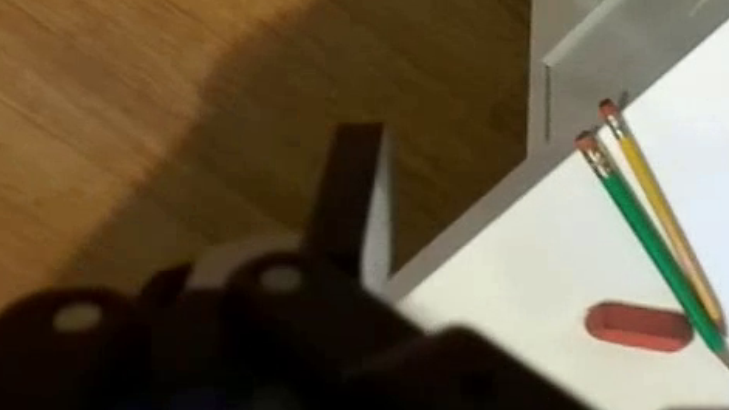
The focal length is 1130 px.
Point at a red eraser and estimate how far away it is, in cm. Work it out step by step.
Location: (641, 327)
Endpoints: (585, 318), (694, 335)
Apparent size = sqrt((694 - 585)^2 + (335 - 318)^2) = 110 px
Actual size ≈ 6.0 cm
Distance = focal length * actual size / apparent size = 1130 * 6.0 / 110 = 61.6 cm
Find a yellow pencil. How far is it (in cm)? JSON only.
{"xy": [607, 107], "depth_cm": 54.9}
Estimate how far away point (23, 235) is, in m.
1.583
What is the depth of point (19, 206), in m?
1.559
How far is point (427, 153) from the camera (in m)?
1.480
